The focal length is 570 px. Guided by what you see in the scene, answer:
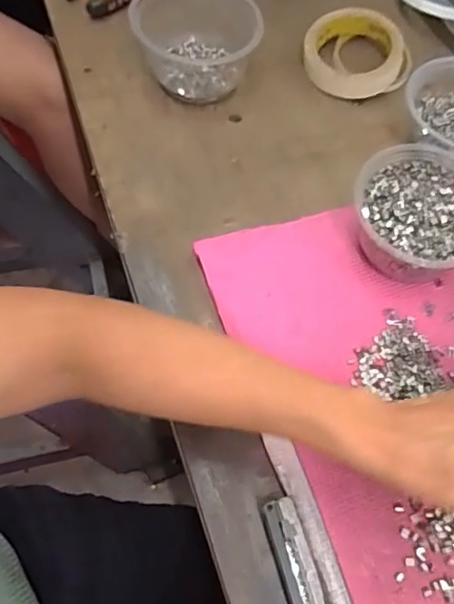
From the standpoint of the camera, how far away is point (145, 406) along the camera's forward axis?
37.2 cm

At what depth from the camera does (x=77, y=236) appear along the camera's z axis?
0.945m

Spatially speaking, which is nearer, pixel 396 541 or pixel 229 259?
pixel 396 541

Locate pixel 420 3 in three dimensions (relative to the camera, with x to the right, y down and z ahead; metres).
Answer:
(0.204, -0.310, 0.608)

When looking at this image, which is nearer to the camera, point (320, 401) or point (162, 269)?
point (320, 401)

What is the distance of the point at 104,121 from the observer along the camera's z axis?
22.46 inches

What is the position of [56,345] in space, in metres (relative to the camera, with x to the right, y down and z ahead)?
(-0.098, 0.027, 0.348)

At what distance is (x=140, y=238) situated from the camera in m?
0.509

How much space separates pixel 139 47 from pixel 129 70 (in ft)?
0.093

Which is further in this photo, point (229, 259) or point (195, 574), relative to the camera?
point (195, 574)

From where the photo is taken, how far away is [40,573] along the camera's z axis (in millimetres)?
542

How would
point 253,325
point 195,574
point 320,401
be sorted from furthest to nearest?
point 195,574, point 253,325, point 320,401

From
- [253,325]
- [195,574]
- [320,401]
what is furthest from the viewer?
[195,574]

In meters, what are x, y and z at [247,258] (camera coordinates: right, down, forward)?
(0.019, -0.035, 0.487)

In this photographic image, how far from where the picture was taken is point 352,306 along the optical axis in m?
0.466

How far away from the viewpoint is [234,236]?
0.496 m

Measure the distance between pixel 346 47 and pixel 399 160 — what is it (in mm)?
212

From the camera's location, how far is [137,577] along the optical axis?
56.2 centimetres

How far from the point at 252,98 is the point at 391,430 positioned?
0.372m

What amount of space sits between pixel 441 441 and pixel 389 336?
14.1 centimetres

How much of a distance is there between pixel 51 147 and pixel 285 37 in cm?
39.1

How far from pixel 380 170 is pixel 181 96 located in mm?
214

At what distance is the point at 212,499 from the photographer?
40.7cm
